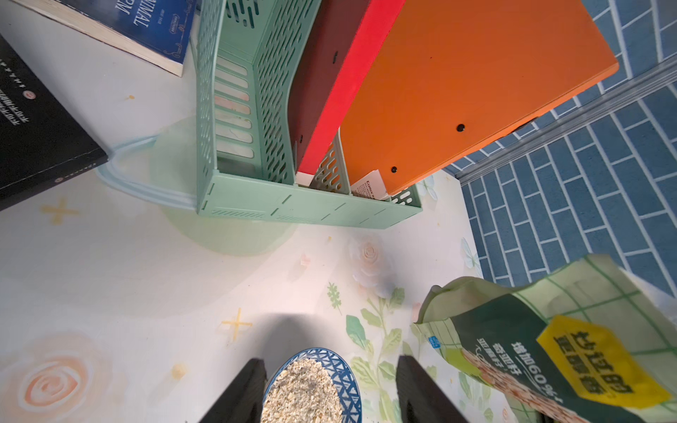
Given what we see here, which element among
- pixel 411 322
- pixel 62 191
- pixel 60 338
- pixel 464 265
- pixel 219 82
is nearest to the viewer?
pixel 60 338

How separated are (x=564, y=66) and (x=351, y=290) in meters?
0.332

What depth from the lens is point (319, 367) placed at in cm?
27.5

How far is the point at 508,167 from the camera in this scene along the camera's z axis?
698 millimetres

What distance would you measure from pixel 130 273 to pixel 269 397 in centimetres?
17.9

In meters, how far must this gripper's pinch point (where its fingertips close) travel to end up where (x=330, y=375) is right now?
0.216

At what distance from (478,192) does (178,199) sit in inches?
31.91

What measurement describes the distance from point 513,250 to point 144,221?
2.673 feet

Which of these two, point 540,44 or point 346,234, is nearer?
point 540,44

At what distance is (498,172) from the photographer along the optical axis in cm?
72.0

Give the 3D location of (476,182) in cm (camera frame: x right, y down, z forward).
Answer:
(47.2, -13.3, 76.6)

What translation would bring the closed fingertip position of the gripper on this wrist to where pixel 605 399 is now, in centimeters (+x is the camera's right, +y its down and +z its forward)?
(15.6, 4.1, 3.8)

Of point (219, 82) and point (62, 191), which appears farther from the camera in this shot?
point (219, 82)

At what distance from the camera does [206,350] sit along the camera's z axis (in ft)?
0.795

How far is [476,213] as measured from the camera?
2.467 ft

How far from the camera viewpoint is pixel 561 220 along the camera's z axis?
23.03 inches

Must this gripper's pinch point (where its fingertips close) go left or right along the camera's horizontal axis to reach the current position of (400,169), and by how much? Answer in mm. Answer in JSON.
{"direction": "right", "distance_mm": 93}

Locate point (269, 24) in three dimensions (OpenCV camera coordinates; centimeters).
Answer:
(-8.8, -27.1, 34.0)

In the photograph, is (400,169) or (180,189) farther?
(400,169)

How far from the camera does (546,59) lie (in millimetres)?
220

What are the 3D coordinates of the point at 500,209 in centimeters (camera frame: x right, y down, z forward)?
(50.1, -4.6, 69.9)

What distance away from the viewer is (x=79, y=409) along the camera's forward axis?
18.4 centimetres

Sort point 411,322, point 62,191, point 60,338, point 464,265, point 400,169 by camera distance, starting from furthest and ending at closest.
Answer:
1. point 464,265
2. point 411,322
3. point 400,169
4. point 62,191
5. point 60,338

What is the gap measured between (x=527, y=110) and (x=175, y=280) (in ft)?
1.272

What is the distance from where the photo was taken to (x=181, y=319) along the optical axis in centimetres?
23.8

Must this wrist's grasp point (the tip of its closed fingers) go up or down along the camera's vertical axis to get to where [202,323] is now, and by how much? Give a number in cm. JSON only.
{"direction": "down", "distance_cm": 4.4}

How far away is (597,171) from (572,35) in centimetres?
53.2
